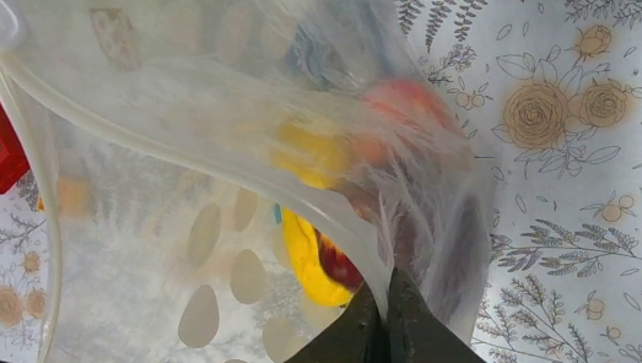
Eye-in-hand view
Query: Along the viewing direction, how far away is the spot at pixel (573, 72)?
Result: Approximately 0.316 m.
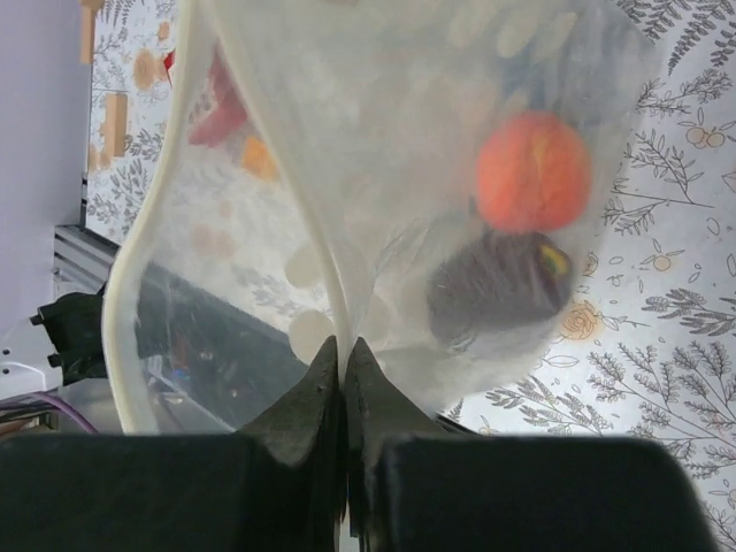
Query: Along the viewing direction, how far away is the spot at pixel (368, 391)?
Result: Approximately 0.099 m.
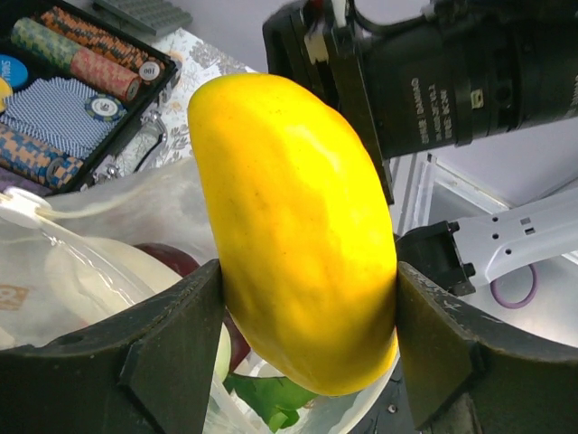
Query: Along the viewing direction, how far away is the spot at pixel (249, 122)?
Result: Approximately 0.114 m.
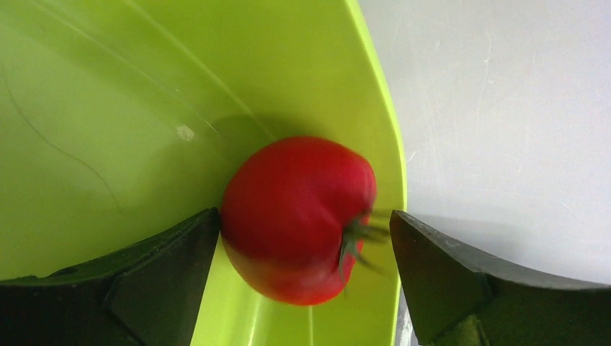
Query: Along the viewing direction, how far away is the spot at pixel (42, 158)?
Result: Approximately 0.091 m.
